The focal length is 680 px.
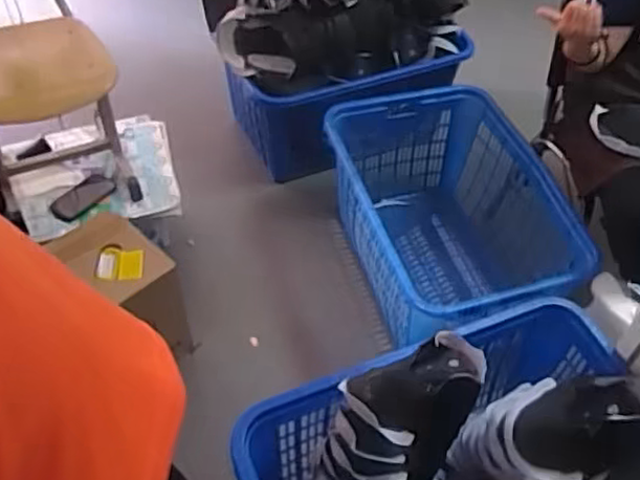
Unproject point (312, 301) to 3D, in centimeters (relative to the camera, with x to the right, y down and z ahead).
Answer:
(-1.8, 17.8, 196.9)

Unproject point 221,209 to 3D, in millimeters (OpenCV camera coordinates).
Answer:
(-311, -98, 2216)

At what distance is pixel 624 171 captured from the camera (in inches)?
59.20

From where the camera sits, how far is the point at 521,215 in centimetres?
198.8

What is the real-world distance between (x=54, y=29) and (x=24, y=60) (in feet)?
0.362

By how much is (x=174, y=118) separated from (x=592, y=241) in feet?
4.936

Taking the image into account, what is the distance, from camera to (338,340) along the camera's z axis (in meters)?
1.863

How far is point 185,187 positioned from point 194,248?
0.292 m

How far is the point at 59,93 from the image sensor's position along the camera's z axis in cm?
163.3

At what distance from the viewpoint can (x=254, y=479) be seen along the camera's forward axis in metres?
1.248

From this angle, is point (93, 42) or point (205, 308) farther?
point (205, 308)

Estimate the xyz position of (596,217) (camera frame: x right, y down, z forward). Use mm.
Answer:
(706, -58, 1680)

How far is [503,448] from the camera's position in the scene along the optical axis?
53.56 inches

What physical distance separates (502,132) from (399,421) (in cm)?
102.1

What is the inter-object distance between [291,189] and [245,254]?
0.281m

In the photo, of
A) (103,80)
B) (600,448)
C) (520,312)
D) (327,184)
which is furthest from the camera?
(327,184)

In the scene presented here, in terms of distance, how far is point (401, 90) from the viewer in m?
1.995

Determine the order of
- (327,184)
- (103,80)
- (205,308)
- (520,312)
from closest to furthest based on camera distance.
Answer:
(520,312) < (103,80) < (205,308) < (327,184)

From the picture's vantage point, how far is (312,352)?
6.059 feet

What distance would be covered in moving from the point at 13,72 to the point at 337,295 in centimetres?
99.0

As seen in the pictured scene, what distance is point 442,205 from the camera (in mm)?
2218

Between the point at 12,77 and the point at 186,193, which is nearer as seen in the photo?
the point at 12,77

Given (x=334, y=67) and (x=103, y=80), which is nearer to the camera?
(x=103, y=80)
